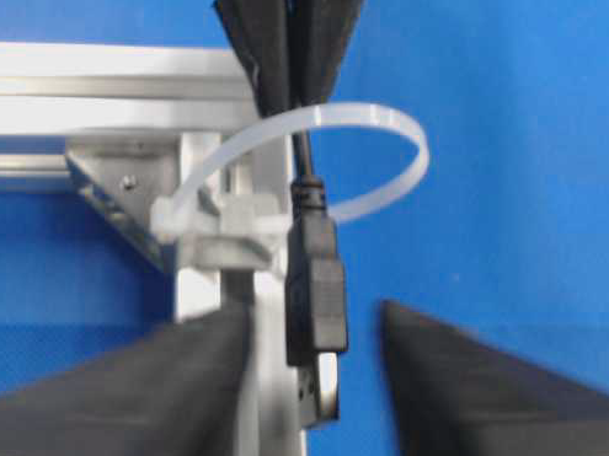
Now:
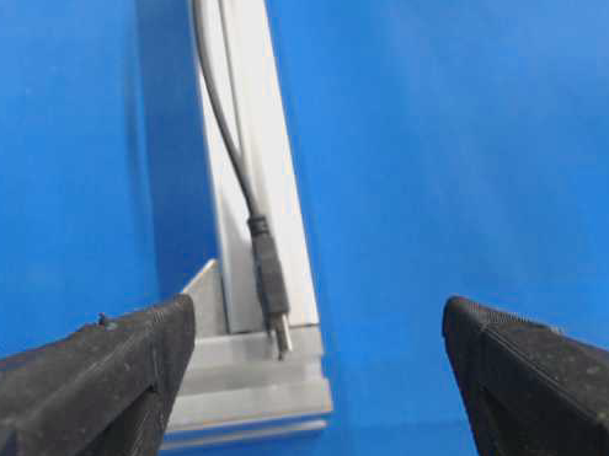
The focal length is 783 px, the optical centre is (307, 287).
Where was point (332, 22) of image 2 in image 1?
out of view
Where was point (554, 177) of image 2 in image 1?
out of view
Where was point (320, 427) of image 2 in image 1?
out of view
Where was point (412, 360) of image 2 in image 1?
out of view
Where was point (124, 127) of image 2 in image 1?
out of view
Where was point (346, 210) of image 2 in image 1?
out of view
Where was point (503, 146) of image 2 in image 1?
out of view
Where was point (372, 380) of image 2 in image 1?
out of view
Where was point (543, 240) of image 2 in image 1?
out of view
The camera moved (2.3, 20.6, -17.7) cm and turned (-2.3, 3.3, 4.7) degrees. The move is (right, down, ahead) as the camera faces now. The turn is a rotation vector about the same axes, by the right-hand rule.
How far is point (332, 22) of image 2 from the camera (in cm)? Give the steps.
Match in image 1: out of view, so can't triangulate
Depth ≈ 34.0 cm
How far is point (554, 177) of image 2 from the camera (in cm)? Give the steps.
Match in image 1: out of view, so can't triangulate
Depth ≈ 31.6 cm
